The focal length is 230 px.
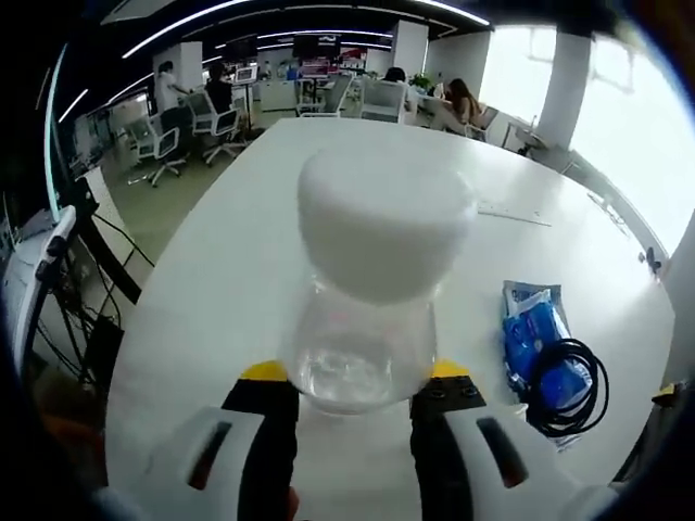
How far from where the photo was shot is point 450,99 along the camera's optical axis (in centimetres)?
219.7

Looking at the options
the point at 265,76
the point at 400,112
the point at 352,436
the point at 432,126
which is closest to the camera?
the point at 352,436

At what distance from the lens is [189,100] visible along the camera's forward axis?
159.5 centimetres

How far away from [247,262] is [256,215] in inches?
3.60

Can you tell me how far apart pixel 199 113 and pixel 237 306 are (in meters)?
2.801

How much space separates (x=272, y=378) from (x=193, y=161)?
328.8cm

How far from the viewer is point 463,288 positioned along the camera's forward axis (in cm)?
24.4

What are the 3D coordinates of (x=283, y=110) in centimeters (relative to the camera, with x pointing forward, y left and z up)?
(424.6, 160.5, 338.2)

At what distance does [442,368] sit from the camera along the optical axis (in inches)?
3.56

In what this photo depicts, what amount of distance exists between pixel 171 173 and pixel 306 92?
2569mm

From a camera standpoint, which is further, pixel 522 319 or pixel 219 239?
pixel 219 239

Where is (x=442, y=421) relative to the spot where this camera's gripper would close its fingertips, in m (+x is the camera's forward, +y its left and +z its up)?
(-0.070, -0.030, -0.001)

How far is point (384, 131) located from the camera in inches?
25.74

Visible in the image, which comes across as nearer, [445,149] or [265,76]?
[445,149]

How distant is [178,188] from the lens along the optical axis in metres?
1.805

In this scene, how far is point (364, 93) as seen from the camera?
1.877 meters

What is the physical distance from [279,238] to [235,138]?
10.614 feet

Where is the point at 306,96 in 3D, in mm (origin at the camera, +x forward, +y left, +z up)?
(3149, 817, 2790)

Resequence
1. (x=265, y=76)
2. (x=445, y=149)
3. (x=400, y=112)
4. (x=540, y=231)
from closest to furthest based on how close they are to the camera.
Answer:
(x=540, y=231) → (x=445, y=149) → (x=400, y=112) → (x=265, y=76)

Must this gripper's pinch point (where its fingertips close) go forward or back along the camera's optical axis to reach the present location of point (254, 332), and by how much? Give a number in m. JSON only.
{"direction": "forward", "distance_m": 0.064}

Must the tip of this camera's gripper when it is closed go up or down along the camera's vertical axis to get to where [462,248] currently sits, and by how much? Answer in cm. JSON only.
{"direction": "up", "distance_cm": 6.5}

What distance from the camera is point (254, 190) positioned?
1.161 feet

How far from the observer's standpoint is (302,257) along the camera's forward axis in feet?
0.842

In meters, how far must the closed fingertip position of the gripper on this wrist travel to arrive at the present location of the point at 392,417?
0.085

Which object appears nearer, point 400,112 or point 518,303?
point 518,303

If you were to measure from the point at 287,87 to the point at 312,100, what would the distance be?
192.3cm

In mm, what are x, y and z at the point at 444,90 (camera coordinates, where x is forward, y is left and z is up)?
(2225, -1183, 2197)
